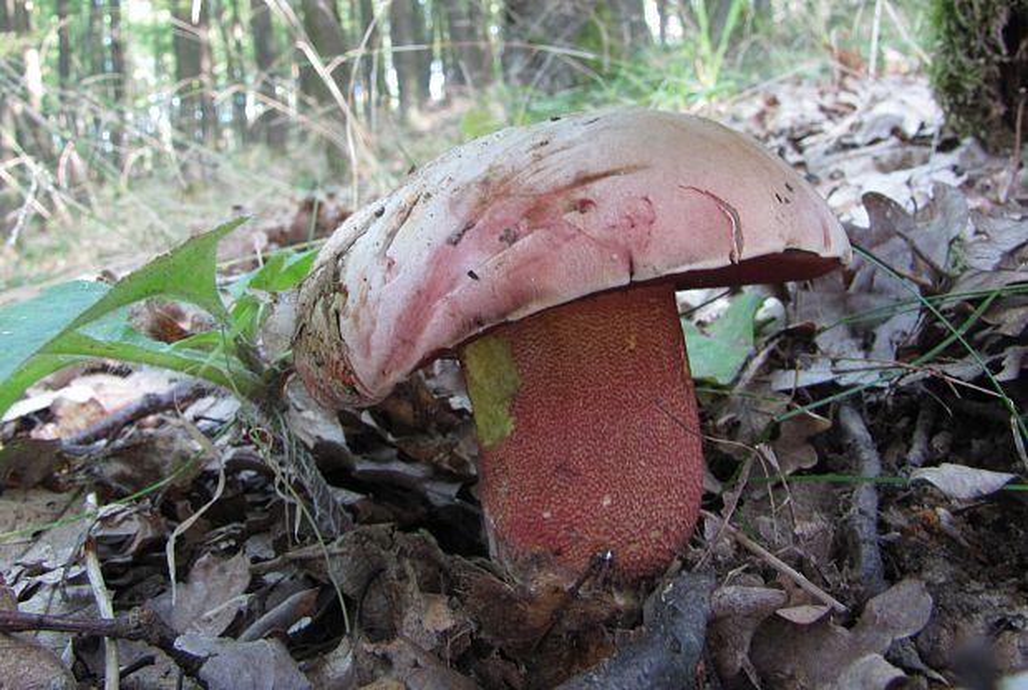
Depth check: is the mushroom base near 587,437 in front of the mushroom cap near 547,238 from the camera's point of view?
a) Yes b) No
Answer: b)
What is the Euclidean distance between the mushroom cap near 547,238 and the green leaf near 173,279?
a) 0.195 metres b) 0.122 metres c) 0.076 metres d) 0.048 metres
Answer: b)
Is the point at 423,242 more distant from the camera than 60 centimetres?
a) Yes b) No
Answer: b)
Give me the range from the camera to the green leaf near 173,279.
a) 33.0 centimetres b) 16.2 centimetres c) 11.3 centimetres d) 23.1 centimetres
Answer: a)
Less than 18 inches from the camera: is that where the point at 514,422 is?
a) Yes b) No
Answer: a)
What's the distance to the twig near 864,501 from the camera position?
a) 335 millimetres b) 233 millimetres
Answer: a)
